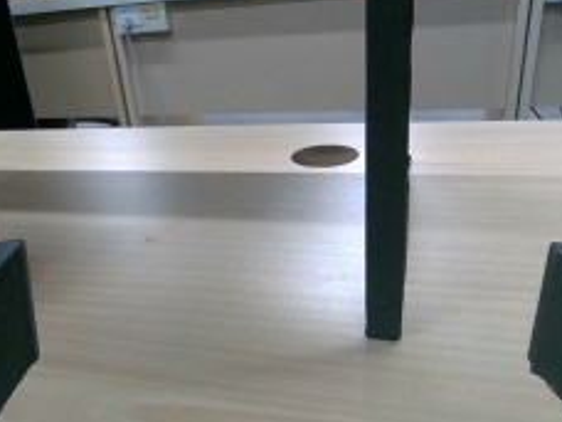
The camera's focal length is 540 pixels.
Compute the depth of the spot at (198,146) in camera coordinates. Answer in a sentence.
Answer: From the lens, the spot at (198,146) is about 51.9 cm away.
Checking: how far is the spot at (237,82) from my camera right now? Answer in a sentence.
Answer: By my estimate, the spot at (237,82) is 147.6 cm from the camera.
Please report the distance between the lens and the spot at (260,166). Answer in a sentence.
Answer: The camera sees the spot at (260,166) at a depth of 45.3 cm.
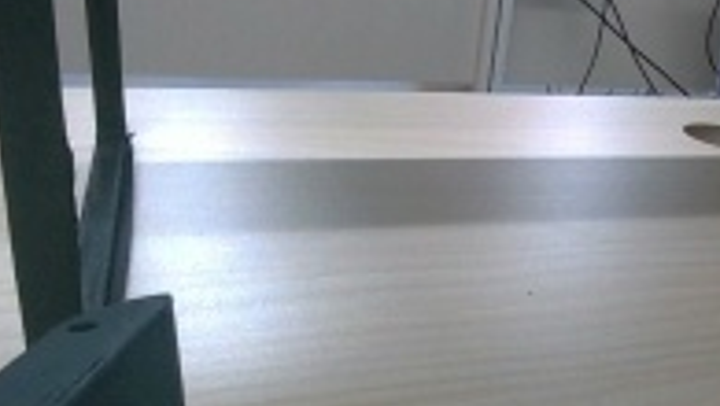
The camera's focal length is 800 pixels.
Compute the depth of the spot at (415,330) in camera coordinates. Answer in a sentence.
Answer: From the lens, the spot at (415,330) is about 27.3 cm away.
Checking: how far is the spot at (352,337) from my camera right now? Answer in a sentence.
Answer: By my estimate, the spot at (352,337) is 26.8 cm from the camera.
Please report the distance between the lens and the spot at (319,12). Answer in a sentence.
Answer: The camera sees the spot at (319,12) at a depth of 140.0 cm.
